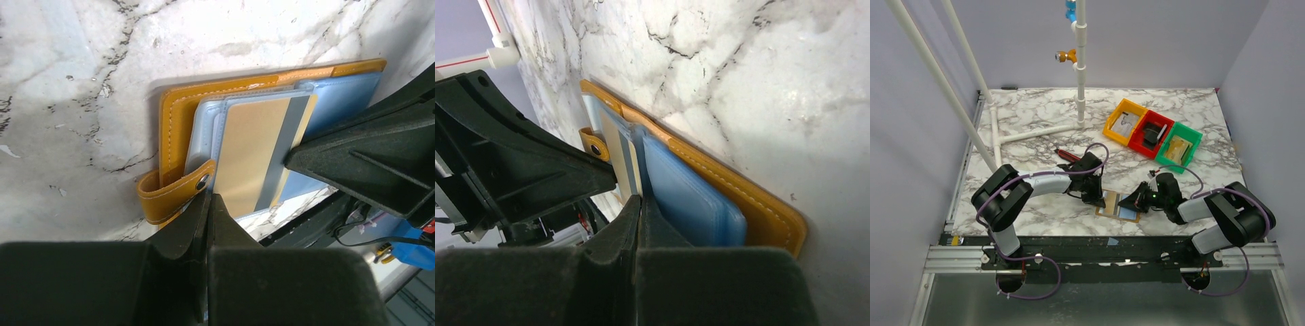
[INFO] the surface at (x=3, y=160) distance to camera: 3.4 inches
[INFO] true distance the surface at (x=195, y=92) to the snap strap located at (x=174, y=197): 1.9 inches
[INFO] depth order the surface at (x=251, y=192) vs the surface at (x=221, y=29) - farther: The surface at (x=251, y=192)
